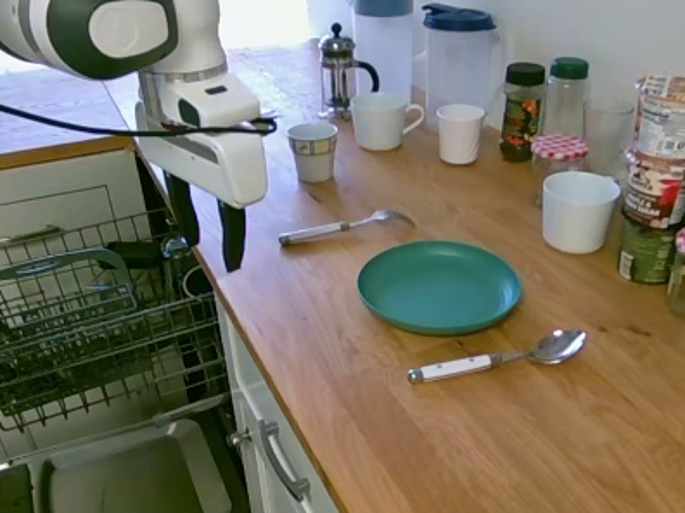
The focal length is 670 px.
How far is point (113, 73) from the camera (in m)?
0.571
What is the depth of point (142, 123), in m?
0.742
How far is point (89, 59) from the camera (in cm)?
55.1
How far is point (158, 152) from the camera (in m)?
0.742
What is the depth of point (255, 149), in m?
0.653
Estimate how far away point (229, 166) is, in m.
0.638
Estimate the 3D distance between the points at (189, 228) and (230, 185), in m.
0.168
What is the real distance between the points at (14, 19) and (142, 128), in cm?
19.2
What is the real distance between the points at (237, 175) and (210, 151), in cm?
4.5
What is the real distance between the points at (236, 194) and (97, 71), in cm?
15.9
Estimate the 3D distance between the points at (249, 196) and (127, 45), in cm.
17.1
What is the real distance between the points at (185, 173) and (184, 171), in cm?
0.3
